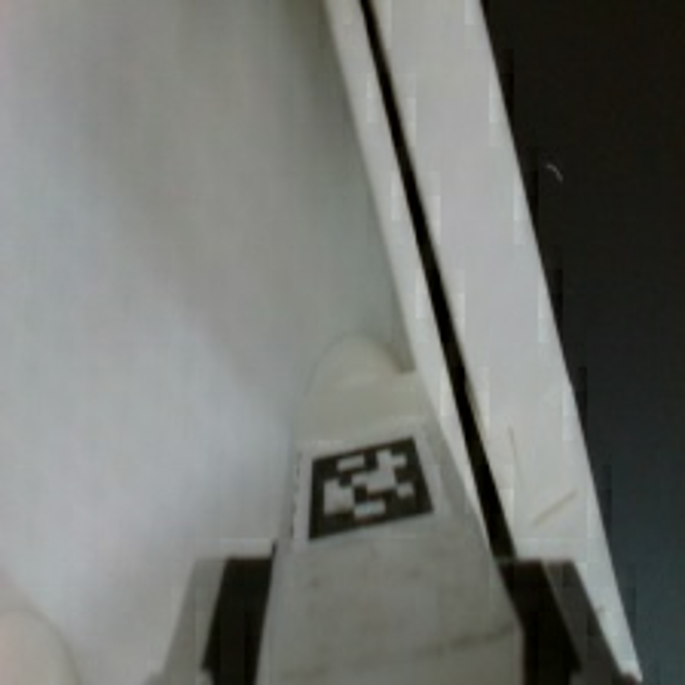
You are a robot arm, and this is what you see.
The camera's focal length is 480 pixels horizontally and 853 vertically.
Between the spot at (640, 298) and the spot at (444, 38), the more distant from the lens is the spot at (640, 298).
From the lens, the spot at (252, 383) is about 15 centimeters away.
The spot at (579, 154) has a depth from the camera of 13 centimeters.
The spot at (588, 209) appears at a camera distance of 13 centimeters.
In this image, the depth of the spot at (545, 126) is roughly 13 centimeters.
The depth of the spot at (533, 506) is 12 centimeters.
